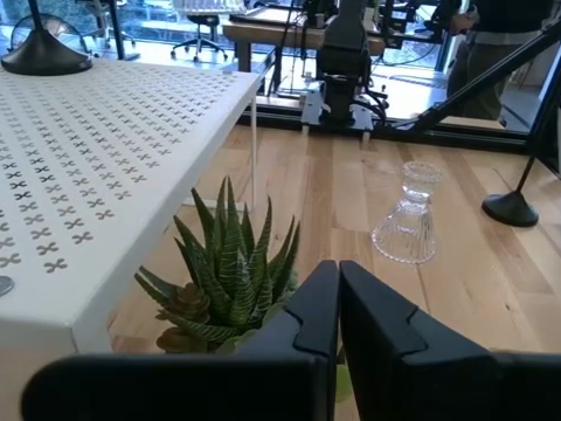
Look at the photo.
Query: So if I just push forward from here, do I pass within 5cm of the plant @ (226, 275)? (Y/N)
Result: N
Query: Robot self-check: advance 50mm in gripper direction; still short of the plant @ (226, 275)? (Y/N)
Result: Y
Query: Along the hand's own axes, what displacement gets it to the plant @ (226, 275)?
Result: 5.5cm left, 5.0cm down and 9.4cm forward
